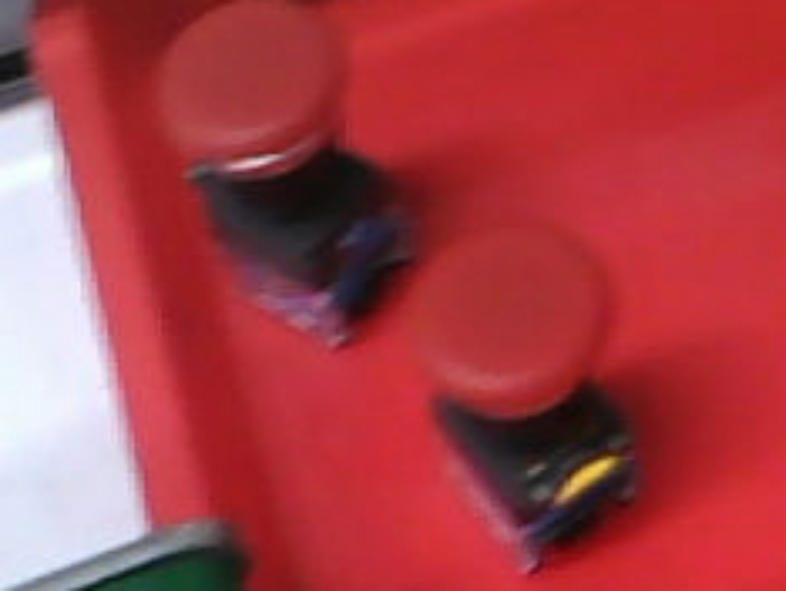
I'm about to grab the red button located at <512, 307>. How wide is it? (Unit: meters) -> The red button located at <512, 307> has a width of 0.034 m.
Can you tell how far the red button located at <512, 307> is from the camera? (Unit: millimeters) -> Measured from the camera, the red button located at <512, 307> is 293 mm away.
